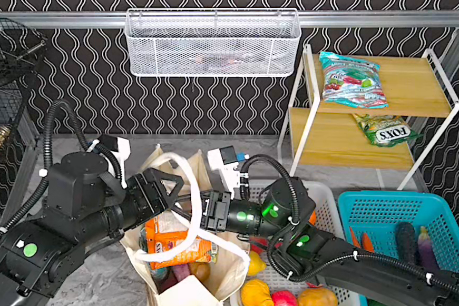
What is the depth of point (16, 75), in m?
0.925
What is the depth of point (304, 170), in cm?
114.6
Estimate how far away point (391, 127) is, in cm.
98.7
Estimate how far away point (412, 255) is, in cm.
94.2
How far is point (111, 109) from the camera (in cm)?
120.2
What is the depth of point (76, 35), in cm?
101.6
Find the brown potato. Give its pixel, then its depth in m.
(202, 269), 0.856 m
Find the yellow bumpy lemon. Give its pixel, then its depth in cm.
(256, 296), 84.5 cm
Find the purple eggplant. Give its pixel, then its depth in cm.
(425, 242), 95.7 cm
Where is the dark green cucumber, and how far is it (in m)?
(406, 230), 0.976 m
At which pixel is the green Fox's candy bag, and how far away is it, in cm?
(385, 130), 97.8 cm
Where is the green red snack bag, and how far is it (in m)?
(354, 82), 0.819 m
